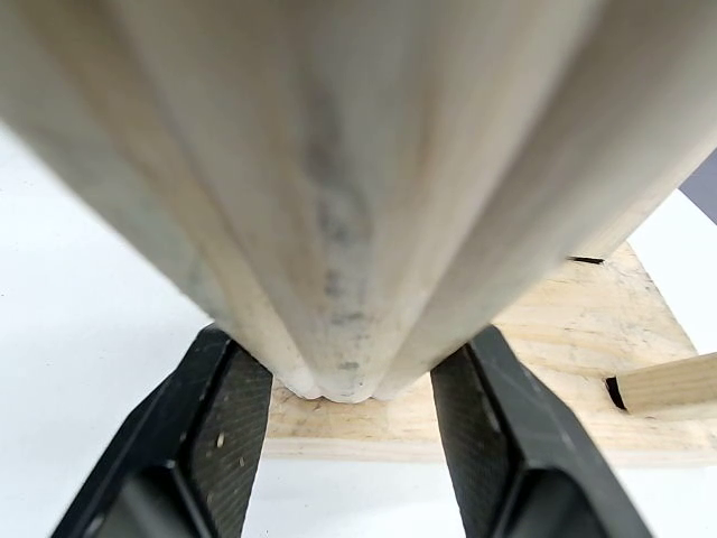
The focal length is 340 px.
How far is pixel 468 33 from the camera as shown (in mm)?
62

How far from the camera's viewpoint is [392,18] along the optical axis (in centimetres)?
6.2

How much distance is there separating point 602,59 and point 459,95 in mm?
30

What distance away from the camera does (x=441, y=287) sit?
0.092 m

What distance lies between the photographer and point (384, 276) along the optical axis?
0.084m

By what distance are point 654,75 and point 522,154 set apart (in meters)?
0.028

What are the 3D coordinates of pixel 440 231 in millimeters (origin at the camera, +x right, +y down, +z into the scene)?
(18, -12, 72)

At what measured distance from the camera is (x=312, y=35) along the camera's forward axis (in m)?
0.064

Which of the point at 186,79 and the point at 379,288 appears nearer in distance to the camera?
the point at 186,79

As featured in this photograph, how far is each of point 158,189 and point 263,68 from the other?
0.034m

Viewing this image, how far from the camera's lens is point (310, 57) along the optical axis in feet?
0.210

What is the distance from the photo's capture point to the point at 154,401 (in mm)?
89

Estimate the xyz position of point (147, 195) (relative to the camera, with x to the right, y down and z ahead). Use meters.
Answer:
(-0.045, -0.021, 0.074)

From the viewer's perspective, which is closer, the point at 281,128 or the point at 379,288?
the point at 281,128

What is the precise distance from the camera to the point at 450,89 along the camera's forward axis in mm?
63

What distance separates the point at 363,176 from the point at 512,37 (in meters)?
0.038

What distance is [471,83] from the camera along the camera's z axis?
64 millimetres

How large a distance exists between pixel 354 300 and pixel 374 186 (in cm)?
4.1

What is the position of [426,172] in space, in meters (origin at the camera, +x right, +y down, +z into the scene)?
(0.014, -0.022, 0.064)
